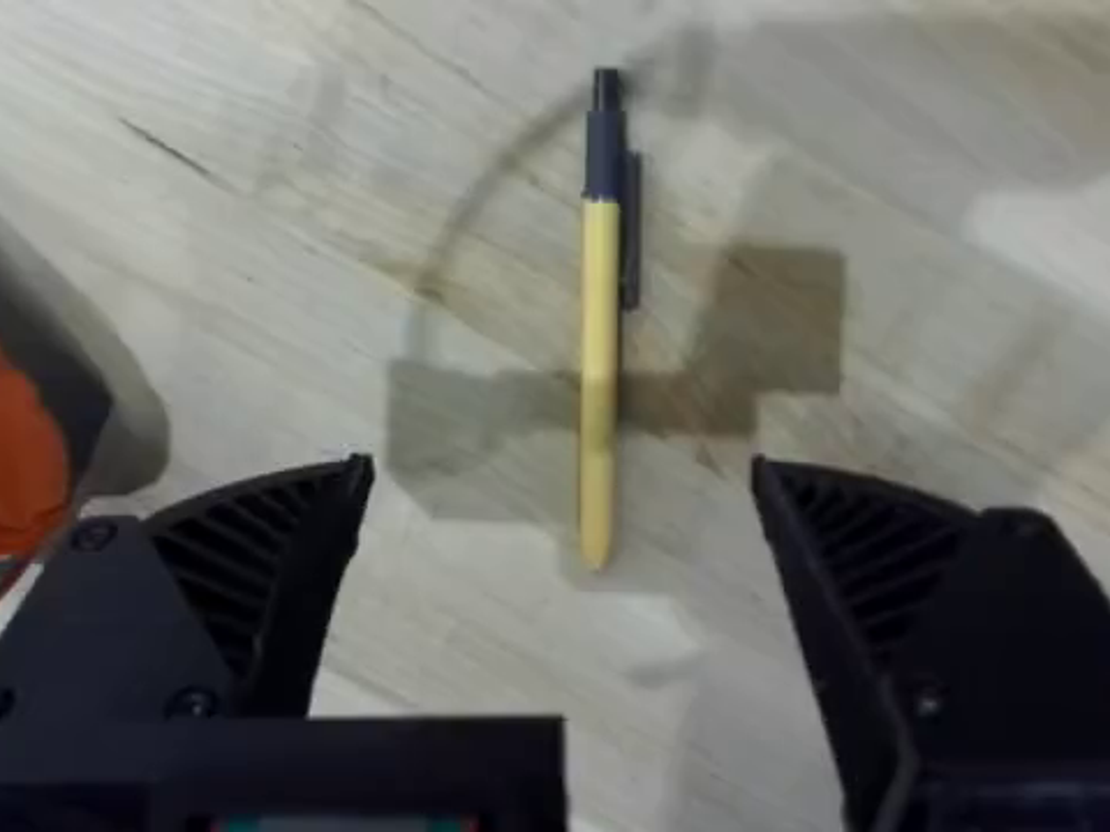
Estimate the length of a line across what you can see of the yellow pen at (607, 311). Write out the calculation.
True size ≈ 14.7 cm
Edges: (600, 567), (615, 70)
Apparent size = √((615 − 600)² + (567 − 70)²) = 497 px
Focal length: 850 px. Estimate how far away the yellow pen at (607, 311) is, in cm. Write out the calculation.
Depth = focal length × true size ÷ apparent size = 850 × 14.7 ÷ 497 = 25.1 cm
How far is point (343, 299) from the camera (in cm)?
26.1
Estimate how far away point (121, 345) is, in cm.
27.6
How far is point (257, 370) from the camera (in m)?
0.272
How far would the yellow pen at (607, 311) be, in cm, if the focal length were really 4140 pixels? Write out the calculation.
Depth = focal length × true size ÷ apparent size = 4140 × 14.7 ÷ 497 = 122.5 cm
